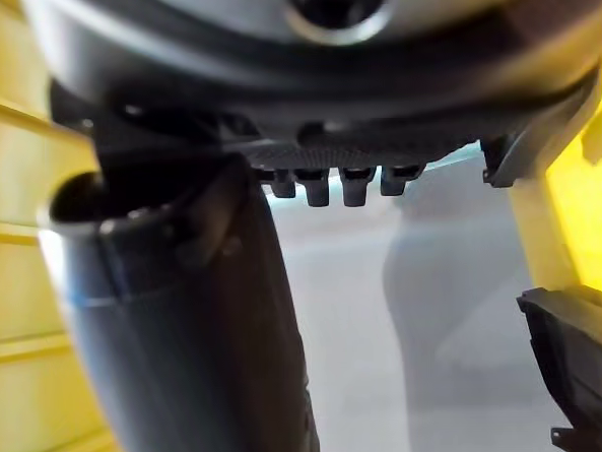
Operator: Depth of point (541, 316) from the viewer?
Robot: Approx. 103 mm.
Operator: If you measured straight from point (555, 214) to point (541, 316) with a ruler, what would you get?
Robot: Approx. 35 mm.
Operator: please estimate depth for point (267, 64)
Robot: Approx. 75 mm.
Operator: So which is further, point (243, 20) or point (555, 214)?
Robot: Point (555, 214).
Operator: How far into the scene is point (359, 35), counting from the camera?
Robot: Approx. 64 mm.
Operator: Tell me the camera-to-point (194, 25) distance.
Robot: Approx. 70 mm.
